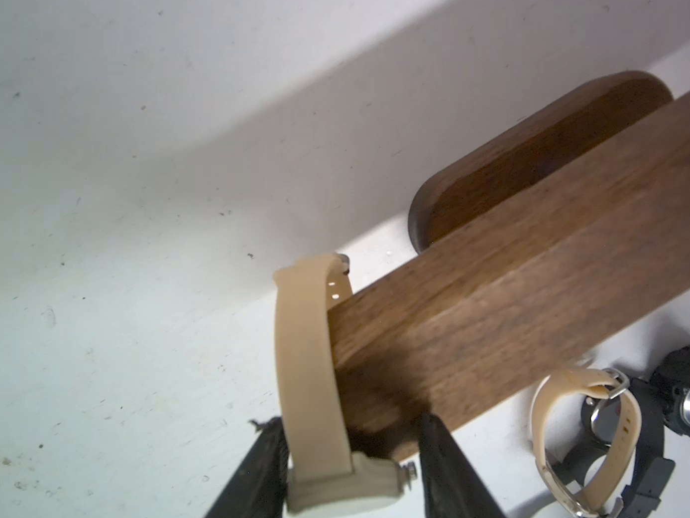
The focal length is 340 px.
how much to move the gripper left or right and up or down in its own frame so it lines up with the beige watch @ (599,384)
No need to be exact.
right by 13 centimetres, down by 6 centimetres

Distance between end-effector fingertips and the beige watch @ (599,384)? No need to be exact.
16 centimetres

